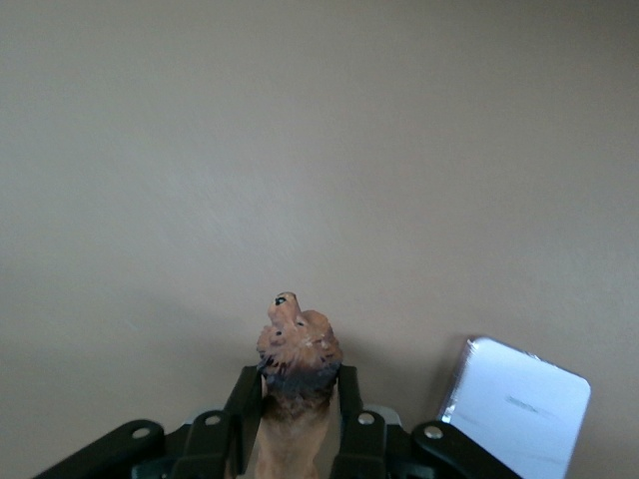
Operator: How far into the scene is the point at [237, 221], counting from the camera, in mm? Tell me briefly.
Robot: Depth: 241 millimetres.
Operator: The point at [495, 181] is how far from the camera, in mm? Tell me briefly.
Robot: Estimated at 253 millimetres.
Operator: How far from the camera would you say the point at [42, 238] is, in mm? Answer in a sentence.
Robot: It's roughly 233 millimetres from the lens.
Operator: I'd like the distance from the camera to the point at [488, 222]. I need it in mm. Tell me briefly.
Robot: 251 millimetres, roughly.
Operator: How far from the camera would you say the point at [409, 208] is, in mm? Tell me briefly.
Robot: About 248 millimetres from the camera.
